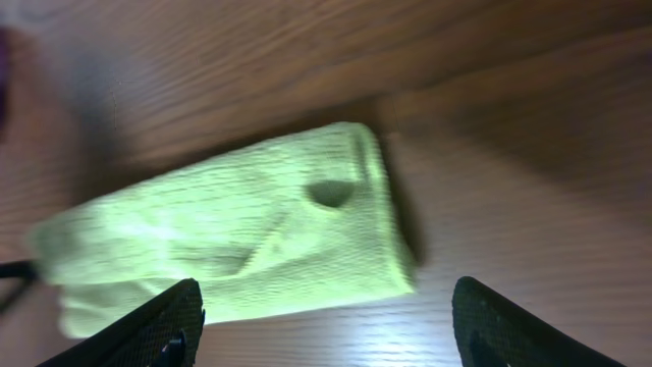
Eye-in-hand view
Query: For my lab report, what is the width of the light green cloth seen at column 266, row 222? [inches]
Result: Somewhere near 4.0 inches.
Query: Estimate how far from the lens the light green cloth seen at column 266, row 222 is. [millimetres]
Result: It's about 189 millimetres away.
